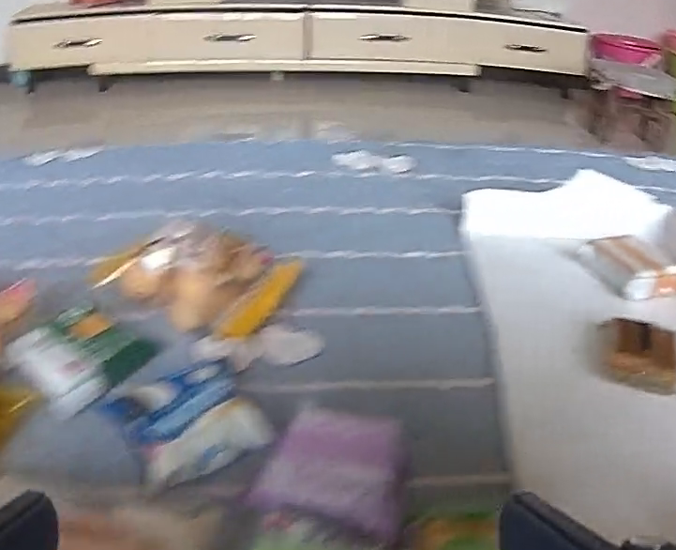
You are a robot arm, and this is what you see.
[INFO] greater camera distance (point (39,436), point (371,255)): Point (371,255)
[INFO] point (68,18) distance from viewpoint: 2417 mm
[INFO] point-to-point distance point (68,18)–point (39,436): 2528 mm
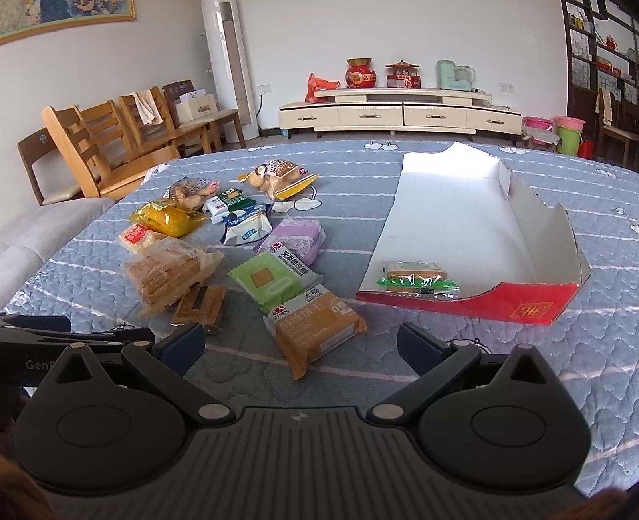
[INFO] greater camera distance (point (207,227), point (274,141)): Point (274,141)
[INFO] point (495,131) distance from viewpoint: 2079 mm
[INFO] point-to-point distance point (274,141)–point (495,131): 2119 mm
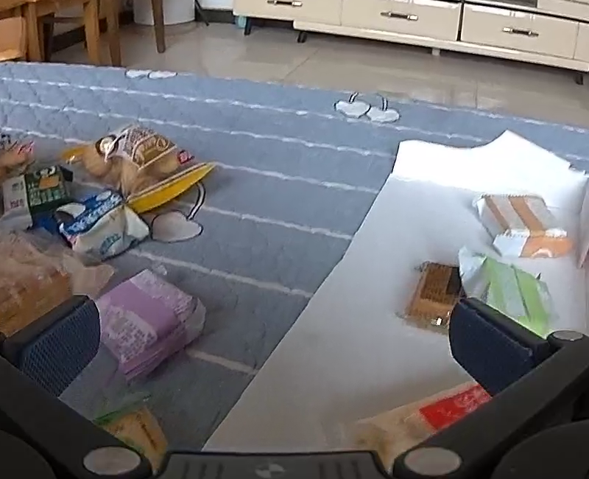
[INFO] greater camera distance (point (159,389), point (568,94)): Point (568,94)
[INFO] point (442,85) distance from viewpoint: 2230 mm
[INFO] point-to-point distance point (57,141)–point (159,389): 329 mm
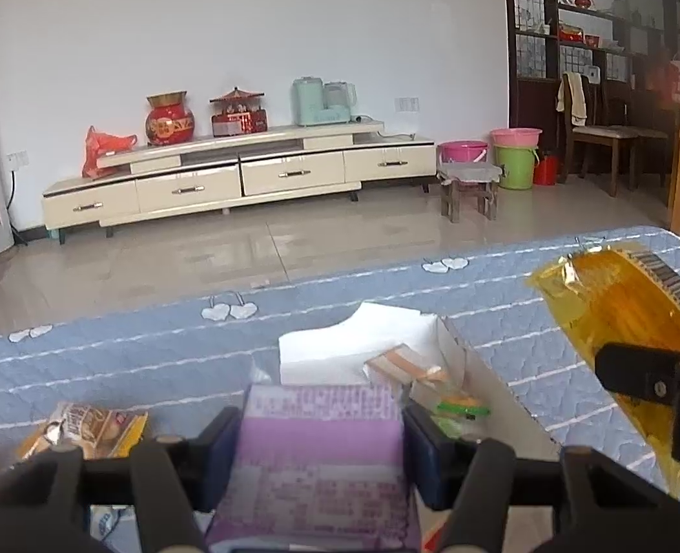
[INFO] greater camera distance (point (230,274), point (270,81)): Point (270,81)
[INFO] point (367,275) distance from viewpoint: 649 mm
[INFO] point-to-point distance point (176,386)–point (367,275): 302 mm
